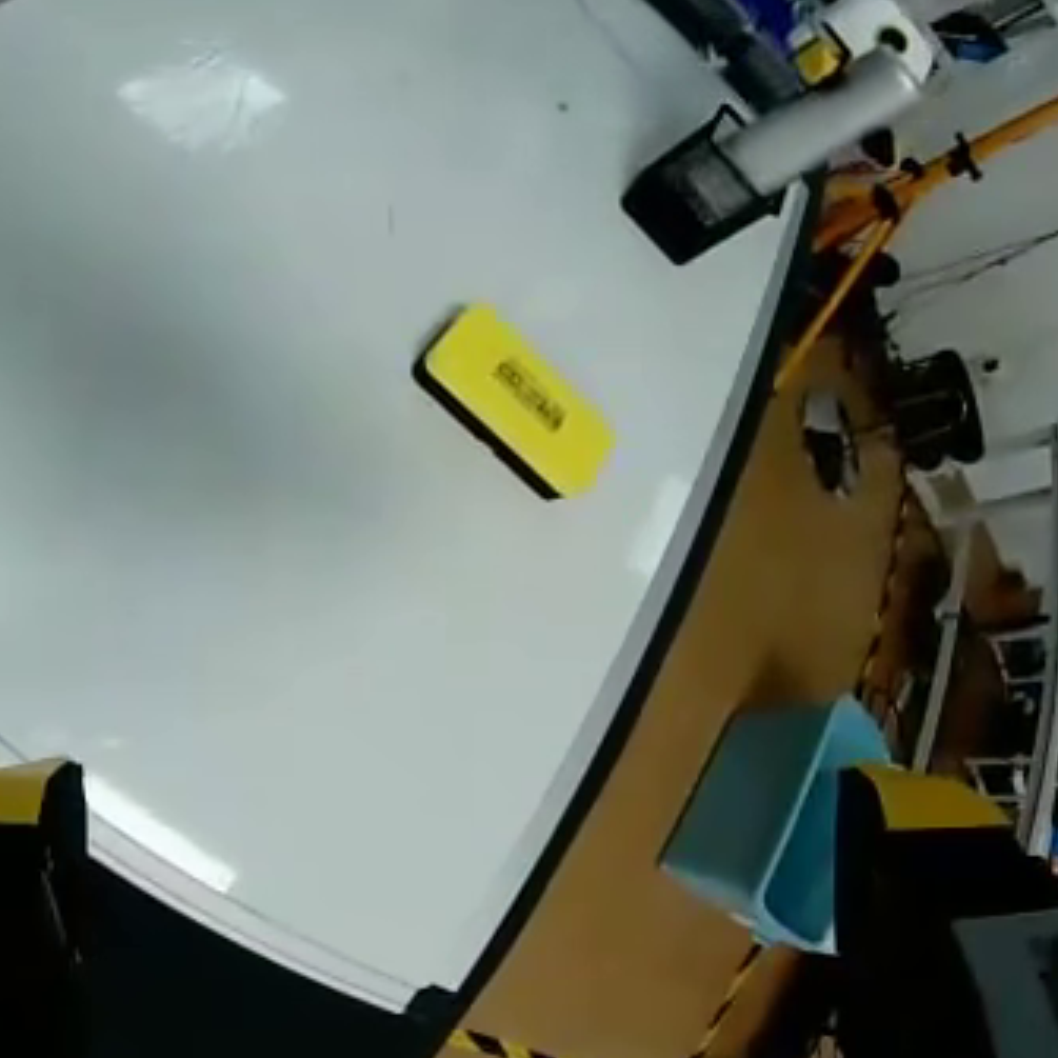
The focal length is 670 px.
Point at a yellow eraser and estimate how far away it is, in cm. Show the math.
Location: (484, 371)
Edge pixels: (443, 334), (594, 473)
Size in pixels = √((594 - 443)² + (473 - 334)²) = 205 px
Actual size ≈ 10.9 cm
Depth = focal length × actual size / size in pixels = 670 × 10.9 / 205 = 35.6 cm
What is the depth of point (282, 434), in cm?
30.4
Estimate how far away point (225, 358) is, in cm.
29.7
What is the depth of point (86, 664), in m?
0.238
